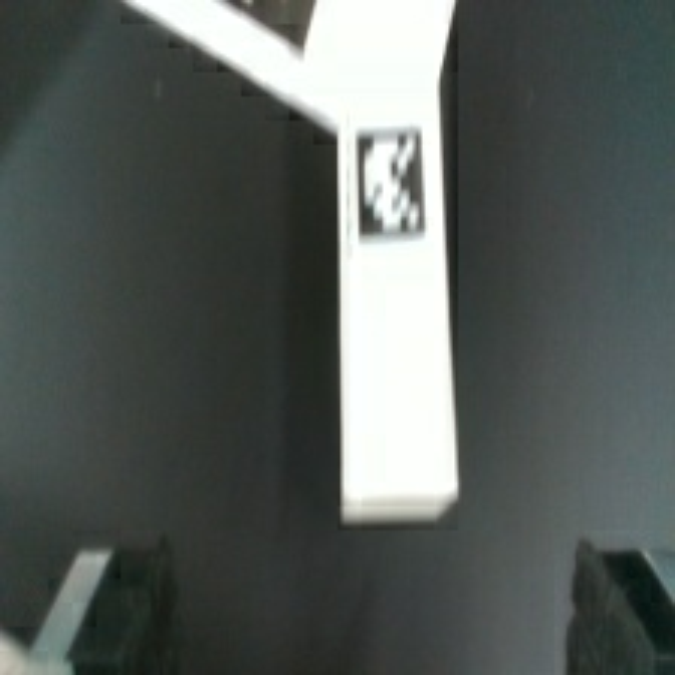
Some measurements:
[INFO] viewer distance to the spot at pixel column 465, row 592: 150 mm
[INFO] viewer distance to the spot at pixel column 453, row 296: 167 mm
[INFO] viewer distance to the spot at pixel column 52, row 462: 155 mm
[INFO] viewer distance to the spot at pixel column 308, row 601: 149 mm
